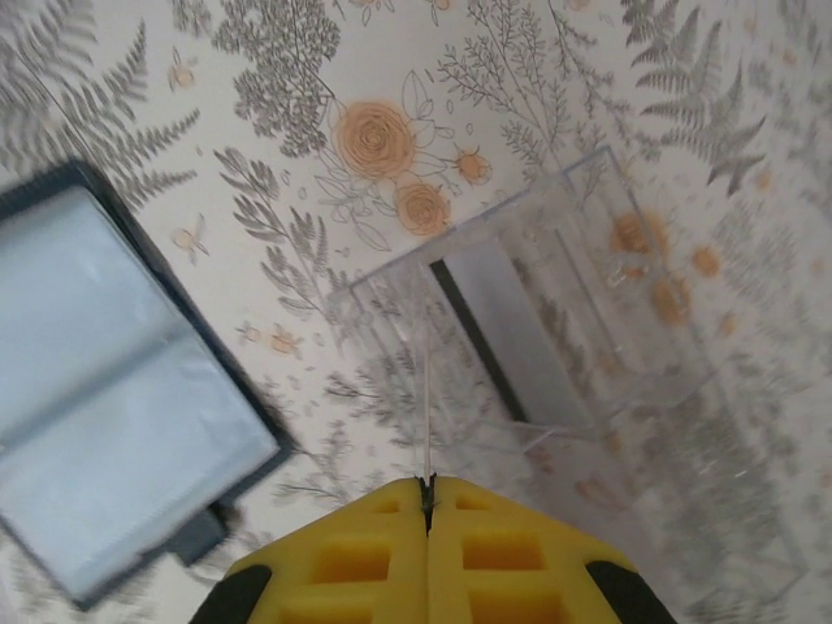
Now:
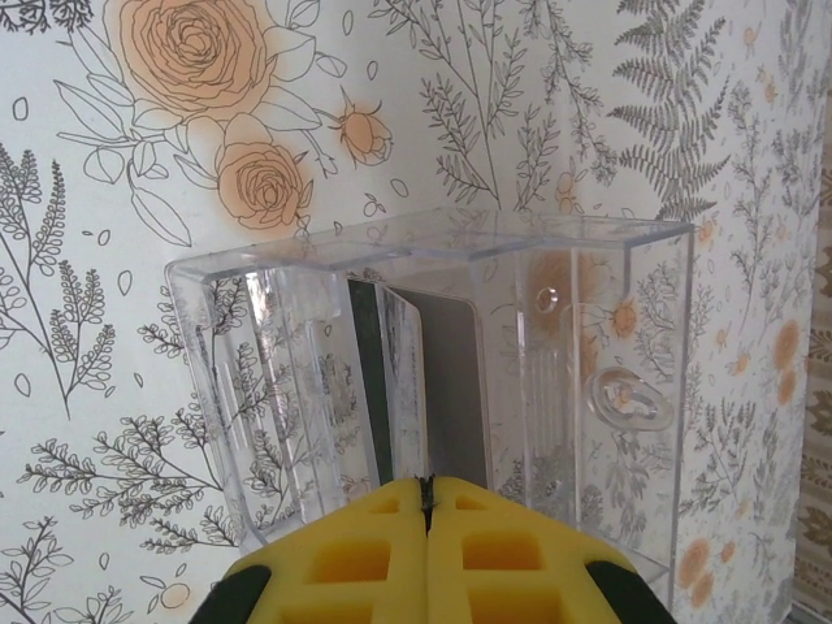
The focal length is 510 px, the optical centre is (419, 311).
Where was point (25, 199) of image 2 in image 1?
[309, 238]
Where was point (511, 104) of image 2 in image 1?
[564, 126]
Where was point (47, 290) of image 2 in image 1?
[323, 285]
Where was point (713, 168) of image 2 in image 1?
[751, 129]
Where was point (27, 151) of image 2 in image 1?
[307, 213]
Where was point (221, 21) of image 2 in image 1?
[384, 125]
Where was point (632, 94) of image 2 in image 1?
[656, 95]
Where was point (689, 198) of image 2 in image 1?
[736, 157]
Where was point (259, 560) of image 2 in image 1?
on the gripper
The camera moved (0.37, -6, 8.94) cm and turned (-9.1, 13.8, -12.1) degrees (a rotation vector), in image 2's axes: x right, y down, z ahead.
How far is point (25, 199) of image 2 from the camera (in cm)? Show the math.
In image 1: (309, 238)
Lens distortion: small
Corrected for the turn = (309, 238) rotated by (9.1, -13.8, 12.1) degrees = (194, 104)
Shift in x = 194 - 25 = 169 px
Pixels from centre = 194 - 419 = -225 px
Depth = (focal length * move right - pixels from centre * move ahead) / shift = (510 * 0.37 - (-225) * 8.94) / 169 = (188.7 - (-2011.5)) / 169 = 2200.2 / 169 = 13.0 cm
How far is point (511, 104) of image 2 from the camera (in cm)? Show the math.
In image 1: (564, 126)
Lens distortion: small
Corrected for the turn = (564, 126) rotated by (9.1, -13.8, 12.1) degrees = (488, 63)
Shift in y = 63 - 104 = -41 px
Pixels from centre = 63 - 311 = -248 px
Depth = (focal length * move down - pixels from centre * move ahead) / shift = (510 * (-6) - (-248) * 8.94) / (-41) = (-3060 - (-2217.12)) / (-41) = -842.88 / (-41) = 20.6 cm
